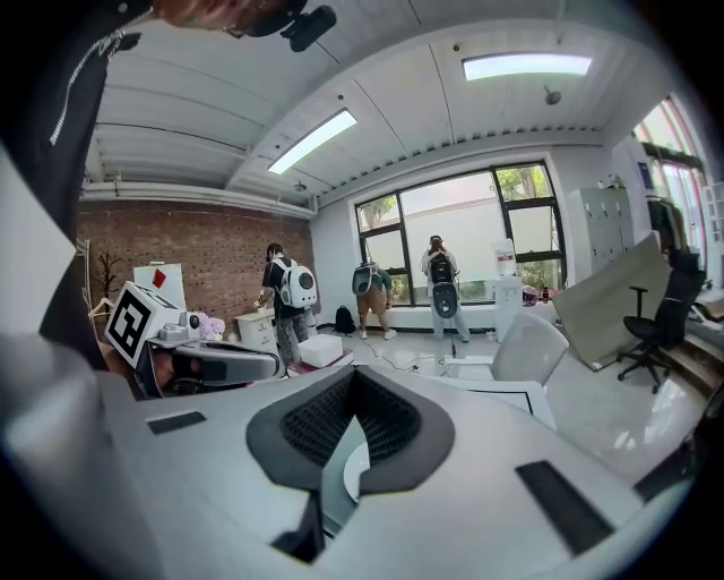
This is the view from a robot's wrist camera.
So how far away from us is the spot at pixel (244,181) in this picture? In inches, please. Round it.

91 in

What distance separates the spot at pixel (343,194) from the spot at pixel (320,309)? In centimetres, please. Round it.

263 cm

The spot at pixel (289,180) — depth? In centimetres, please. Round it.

264 cm

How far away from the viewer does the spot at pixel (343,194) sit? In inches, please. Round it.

124 in

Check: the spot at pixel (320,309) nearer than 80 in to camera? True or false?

false

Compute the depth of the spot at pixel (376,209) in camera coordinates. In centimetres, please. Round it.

327 cm

